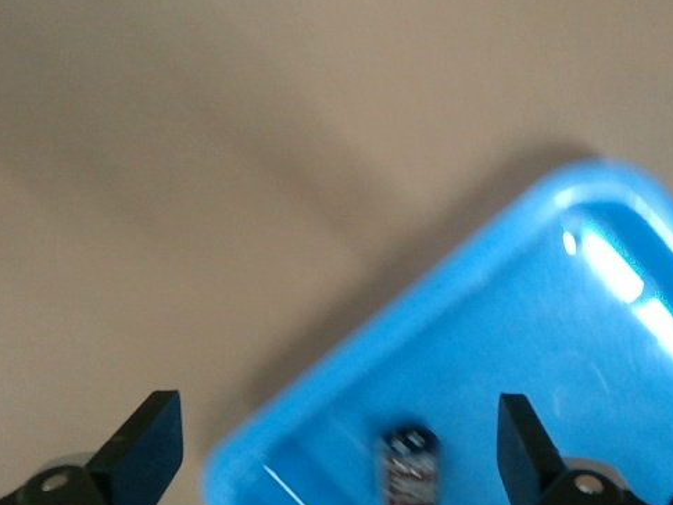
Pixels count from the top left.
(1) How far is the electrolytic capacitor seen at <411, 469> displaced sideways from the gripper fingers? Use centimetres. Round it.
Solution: Right by 3 centimetres
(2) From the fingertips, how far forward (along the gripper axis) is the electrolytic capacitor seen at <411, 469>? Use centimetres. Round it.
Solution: 8 centimetres
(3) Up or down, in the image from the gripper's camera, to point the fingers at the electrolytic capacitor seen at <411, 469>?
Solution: Down
